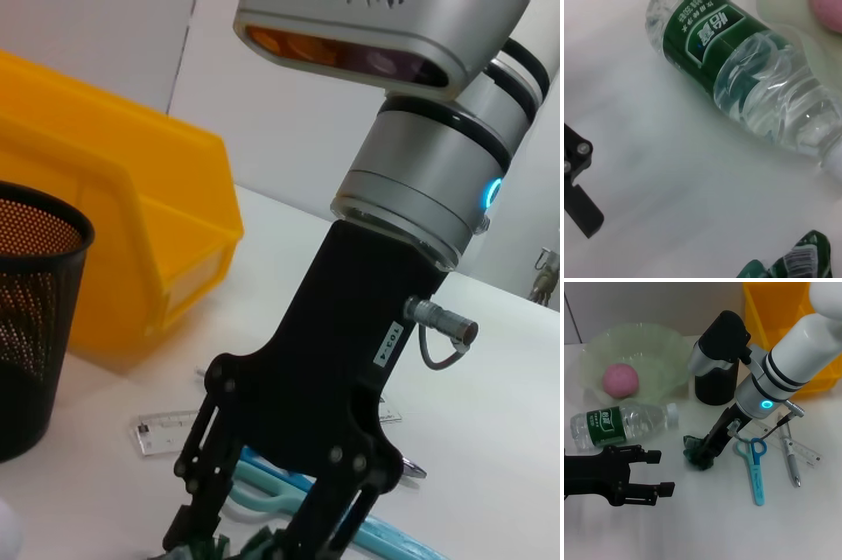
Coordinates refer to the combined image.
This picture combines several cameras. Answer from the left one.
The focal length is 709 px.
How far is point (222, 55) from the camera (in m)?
0.801
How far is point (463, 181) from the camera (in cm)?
24.5
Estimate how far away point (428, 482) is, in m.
0.414
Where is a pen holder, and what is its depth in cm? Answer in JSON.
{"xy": [7, 327], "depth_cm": 29.1}
